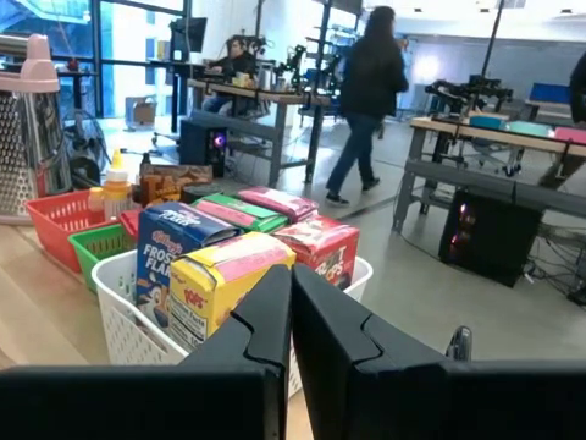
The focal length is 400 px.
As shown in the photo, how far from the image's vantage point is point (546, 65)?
353.3 cm

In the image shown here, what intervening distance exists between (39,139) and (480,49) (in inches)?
153.84

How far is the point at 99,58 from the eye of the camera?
3283 millimetres

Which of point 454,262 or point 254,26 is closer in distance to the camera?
point 454,262

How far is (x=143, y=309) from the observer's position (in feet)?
0.953

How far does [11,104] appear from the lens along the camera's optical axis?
487mm

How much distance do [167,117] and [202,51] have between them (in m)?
0.806

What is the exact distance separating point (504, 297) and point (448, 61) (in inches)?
103.73

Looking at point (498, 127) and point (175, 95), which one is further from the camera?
point (175, 95)

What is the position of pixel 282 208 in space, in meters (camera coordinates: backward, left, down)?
(-0.328, 0.009, -0.010)

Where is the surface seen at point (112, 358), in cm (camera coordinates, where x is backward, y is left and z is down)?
(-28.8, 13.6, 10.5)

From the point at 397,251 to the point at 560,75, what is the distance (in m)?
2.569

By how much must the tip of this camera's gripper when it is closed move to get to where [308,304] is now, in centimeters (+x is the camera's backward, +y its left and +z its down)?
(2.6, -0.1, -0.1)

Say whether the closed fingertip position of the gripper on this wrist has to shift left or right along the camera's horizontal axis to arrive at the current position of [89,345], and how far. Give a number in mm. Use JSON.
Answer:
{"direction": "left", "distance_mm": 175}

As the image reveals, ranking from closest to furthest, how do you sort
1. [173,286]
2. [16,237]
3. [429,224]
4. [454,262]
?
[173,286]
[16,237]
[454,262]
[429,224]

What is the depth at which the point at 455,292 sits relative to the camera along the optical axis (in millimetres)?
1826

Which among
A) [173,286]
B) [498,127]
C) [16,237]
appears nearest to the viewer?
[173,286]

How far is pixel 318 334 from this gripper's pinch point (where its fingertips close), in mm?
33

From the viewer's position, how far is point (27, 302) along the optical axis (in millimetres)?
360

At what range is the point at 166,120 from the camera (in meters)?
3.706

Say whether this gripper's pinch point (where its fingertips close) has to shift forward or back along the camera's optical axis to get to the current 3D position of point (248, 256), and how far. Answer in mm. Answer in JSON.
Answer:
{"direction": "forward", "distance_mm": 128}

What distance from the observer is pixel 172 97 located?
11.705 ft

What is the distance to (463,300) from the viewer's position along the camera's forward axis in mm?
1776

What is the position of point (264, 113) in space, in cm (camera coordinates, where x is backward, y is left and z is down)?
(-273.4, 20.3, -74.0)

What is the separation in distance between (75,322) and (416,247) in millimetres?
2117

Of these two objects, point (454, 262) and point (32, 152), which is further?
point (454, 262)

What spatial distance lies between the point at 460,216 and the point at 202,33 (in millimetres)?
2421
